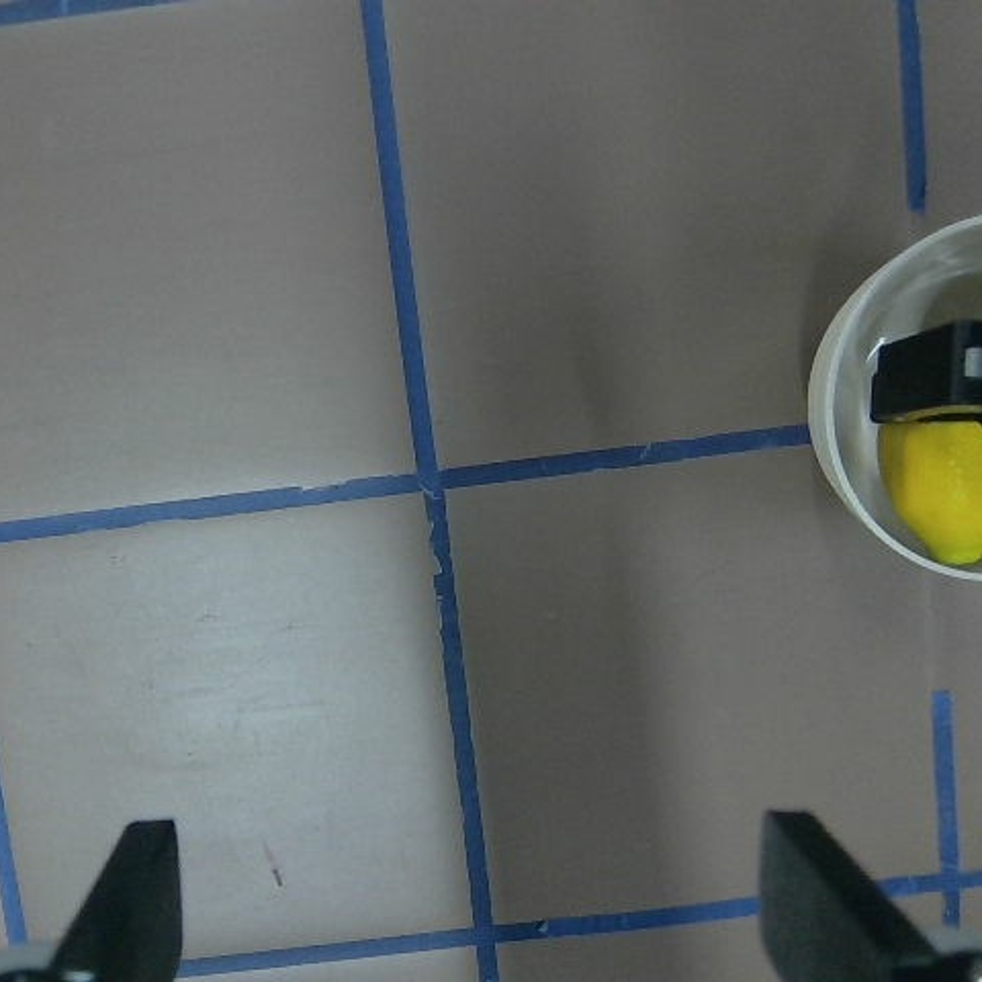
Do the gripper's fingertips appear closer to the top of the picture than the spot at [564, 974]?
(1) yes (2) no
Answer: (1) yes
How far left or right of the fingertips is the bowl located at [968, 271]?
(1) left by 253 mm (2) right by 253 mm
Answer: (2) right by 253 mm
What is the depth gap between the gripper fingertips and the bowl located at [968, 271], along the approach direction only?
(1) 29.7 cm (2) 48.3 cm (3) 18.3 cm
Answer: (1) 29.7 cm
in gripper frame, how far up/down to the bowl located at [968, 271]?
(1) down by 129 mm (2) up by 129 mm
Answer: (2) up by 129 mm
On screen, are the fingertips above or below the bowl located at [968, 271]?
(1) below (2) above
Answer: (1) below
